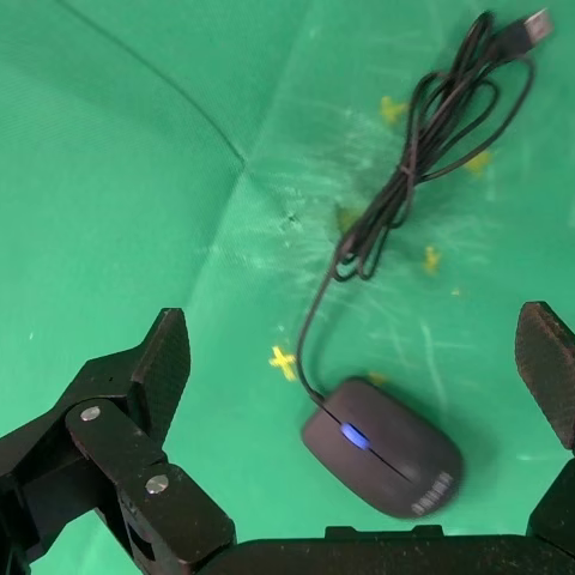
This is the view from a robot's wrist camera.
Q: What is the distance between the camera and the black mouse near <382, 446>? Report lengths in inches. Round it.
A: Roughly 12 inches.
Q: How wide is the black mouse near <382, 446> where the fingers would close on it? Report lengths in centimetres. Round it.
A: I'd estimate 6 centimetres.
